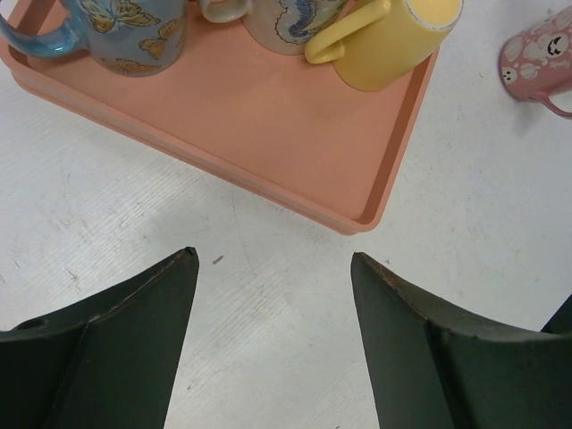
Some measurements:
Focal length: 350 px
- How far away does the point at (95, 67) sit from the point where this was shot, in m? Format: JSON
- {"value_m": 0.289}
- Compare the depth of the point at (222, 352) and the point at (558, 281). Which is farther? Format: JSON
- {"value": "point at (558, 281)"}
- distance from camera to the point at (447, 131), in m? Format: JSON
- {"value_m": 0.407}
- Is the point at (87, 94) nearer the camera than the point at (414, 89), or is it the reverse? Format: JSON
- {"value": "point at (87, 94)"}
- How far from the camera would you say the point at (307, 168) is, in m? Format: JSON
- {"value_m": 0.345}
